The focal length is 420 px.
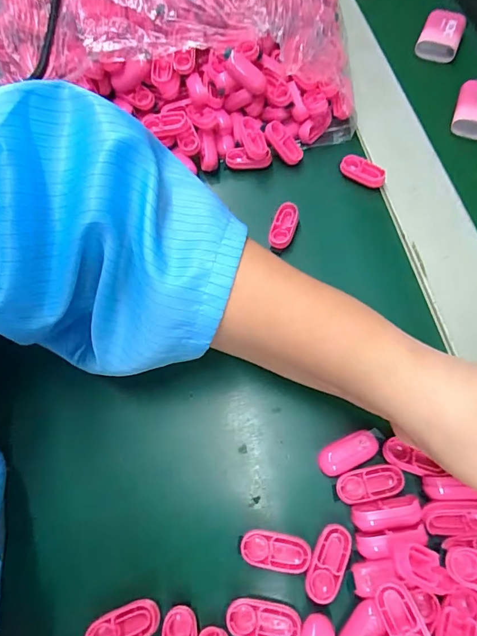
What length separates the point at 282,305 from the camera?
189mm

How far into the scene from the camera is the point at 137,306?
0.21m

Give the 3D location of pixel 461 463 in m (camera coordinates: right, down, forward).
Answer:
(0.086, 0.056, 0.156)

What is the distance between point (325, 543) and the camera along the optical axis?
0.670 ft

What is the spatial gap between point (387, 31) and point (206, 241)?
389 mm

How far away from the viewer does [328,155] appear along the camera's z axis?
1.025 feet

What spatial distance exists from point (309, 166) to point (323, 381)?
7.60 inches

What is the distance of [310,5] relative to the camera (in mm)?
309

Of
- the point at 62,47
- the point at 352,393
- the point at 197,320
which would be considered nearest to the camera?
the point at 352,393

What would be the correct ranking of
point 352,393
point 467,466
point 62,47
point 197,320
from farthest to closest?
1. point 62,47
2. point 197,320
3. point 352,393
4. point 467,466

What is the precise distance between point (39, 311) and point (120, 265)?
4.2 cm

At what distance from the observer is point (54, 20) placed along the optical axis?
31.8cm

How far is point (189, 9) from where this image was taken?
11.22 inches

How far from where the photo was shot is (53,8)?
316mm

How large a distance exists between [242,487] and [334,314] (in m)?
0.11

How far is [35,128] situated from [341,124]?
228 millimetres

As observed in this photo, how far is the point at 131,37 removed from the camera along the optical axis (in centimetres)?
29.8

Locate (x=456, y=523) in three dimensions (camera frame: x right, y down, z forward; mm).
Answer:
(107, 100, 199)

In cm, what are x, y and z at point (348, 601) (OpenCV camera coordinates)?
(5.3, 13.6, 19.9)

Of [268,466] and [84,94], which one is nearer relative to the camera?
[84,94]

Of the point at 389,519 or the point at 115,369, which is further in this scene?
the point at 115,369

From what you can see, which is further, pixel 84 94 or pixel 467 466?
pixel 84 94
